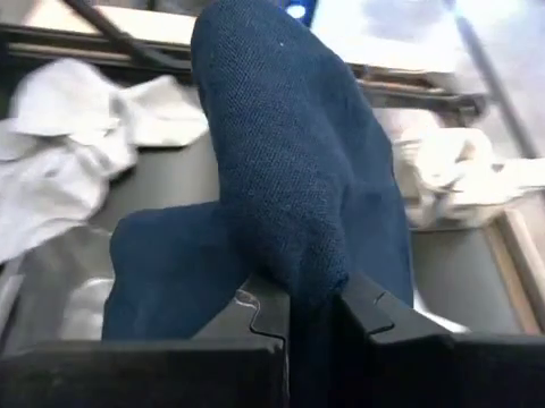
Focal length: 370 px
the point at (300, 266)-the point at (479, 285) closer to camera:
point at (300, 266)
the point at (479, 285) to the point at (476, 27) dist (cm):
269
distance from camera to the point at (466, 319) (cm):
42
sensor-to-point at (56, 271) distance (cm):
34
